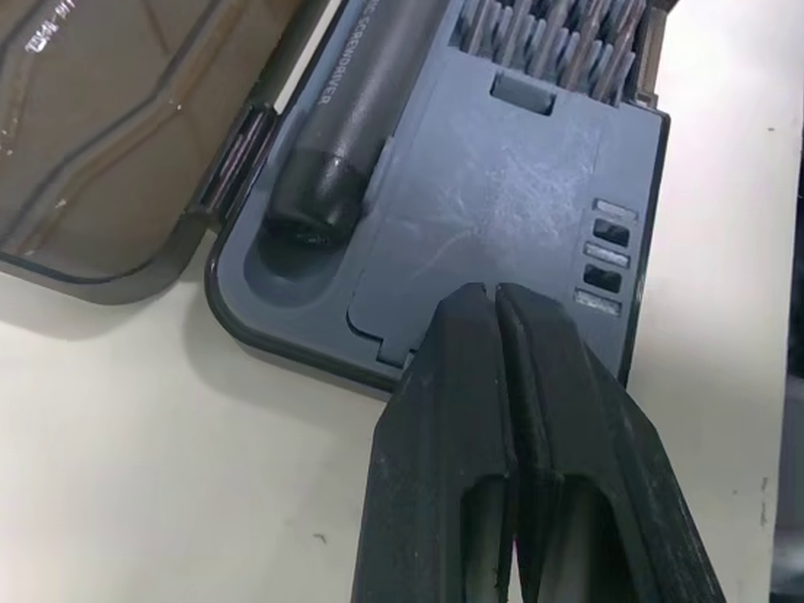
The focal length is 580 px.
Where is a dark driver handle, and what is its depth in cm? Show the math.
Location: (372, 63)
Opposite edges: (344, 49), (414, 79)
Size in the image = √((414 - 344)² + (79 - 49)²) = 76 px
Real size ≈ 1.5 cm
Depth = focal length × real size / size in the image = 580 × 1.5 / 76 = 11.4 cm
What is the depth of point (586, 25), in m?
0.14
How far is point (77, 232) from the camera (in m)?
0.11
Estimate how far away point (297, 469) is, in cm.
10.5
